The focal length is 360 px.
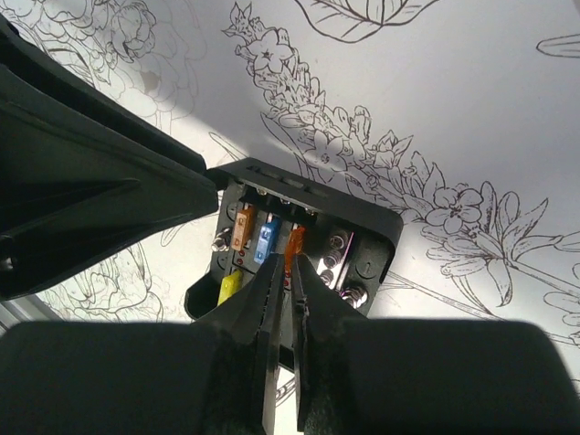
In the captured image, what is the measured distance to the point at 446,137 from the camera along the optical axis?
146mm

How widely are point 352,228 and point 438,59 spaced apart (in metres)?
0.07

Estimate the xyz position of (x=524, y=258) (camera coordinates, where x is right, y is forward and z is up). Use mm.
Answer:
(98, 148, -17)

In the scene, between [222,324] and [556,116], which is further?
[556,116]

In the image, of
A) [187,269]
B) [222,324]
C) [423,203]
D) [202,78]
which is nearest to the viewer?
[222,324]

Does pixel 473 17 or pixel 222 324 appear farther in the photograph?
pixel 473 17

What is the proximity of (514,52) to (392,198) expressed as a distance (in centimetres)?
7.1

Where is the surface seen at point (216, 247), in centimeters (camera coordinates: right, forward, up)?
(-3.6, 17.7, -1.5)

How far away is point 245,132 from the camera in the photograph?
182 millimetres

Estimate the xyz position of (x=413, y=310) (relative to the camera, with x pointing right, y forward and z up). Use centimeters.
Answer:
(6.1, 17.5, -4.6)

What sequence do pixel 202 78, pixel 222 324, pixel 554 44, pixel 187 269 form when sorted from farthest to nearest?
pixel 187 269, pixel 202 78, pixel 554 44, pixel 222 324

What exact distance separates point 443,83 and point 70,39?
0.677ft

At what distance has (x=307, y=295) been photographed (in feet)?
0.32

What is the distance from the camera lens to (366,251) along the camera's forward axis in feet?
0.48

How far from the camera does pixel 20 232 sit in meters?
0.11

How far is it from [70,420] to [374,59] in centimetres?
15.4

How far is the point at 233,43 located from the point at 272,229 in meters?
0.09

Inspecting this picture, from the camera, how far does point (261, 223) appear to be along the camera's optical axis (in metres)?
0.16

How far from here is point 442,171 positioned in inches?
5.94

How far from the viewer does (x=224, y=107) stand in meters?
0.18

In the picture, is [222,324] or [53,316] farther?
[53,316]

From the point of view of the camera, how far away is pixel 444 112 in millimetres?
144

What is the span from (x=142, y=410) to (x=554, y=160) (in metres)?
0.16
